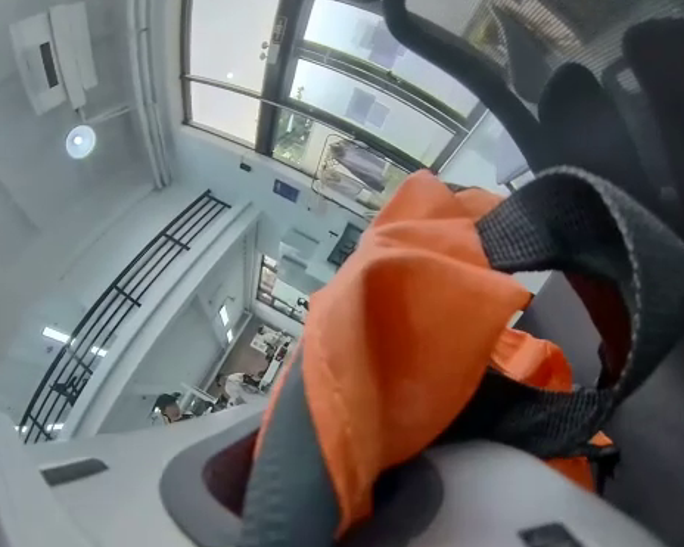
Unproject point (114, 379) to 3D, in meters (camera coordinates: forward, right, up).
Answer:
(1.877, -3.097, -1.465)

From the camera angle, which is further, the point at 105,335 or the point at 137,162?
the point at 137,162

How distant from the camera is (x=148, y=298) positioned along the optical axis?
2.510 m

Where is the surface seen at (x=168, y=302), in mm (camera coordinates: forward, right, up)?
(2709, -2610, -428)

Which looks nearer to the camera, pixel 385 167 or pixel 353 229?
pixel 385 167

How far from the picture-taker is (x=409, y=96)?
2.336m

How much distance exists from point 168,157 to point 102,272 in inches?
110.28

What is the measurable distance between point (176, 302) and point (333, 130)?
349.1cm

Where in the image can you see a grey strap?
(274, 503)

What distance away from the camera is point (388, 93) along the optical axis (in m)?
2.374

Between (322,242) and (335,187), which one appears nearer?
(335,187)

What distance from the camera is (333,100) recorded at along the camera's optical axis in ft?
8.555

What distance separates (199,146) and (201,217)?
1.405m

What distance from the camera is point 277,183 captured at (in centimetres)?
359.1

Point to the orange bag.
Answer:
(423, 313)

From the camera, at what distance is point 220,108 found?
9.822ft

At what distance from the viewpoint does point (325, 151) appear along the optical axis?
2.925m

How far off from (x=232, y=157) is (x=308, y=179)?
145.7 centimetres

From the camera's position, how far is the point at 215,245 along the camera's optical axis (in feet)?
11.376
